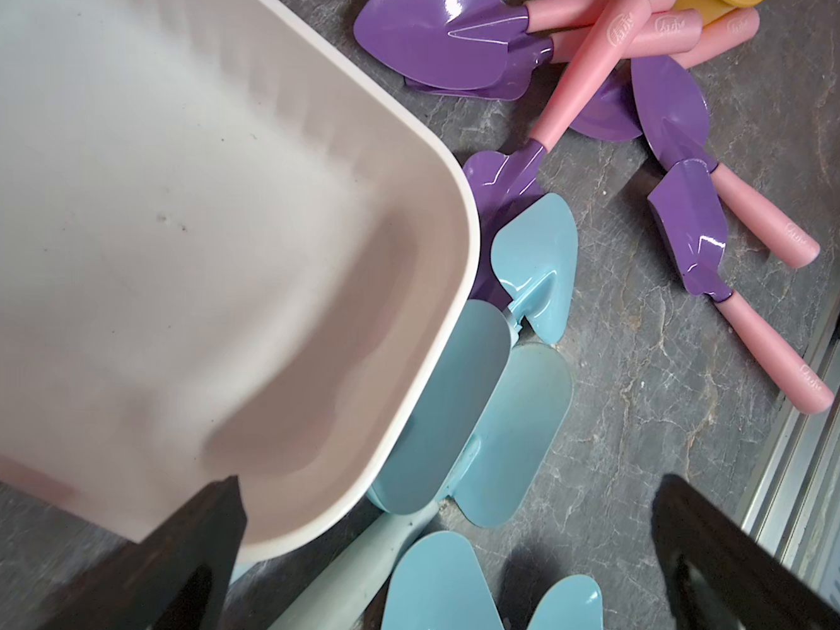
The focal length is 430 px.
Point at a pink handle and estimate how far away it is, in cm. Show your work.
Pixel: (791, 373)
Edge pixels: (726, 299), (823, 410)
Apparent size = √((823 - 726)² + (410 - 299)²) = 147 px
Real size ≈ 10.3 cm
Distance = focal length × real size / apparent size = 430 × 10.3 / 147 = 30.1 cm
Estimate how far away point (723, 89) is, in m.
0.375
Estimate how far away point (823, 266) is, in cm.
39.4
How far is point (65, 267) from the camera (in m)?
0.178
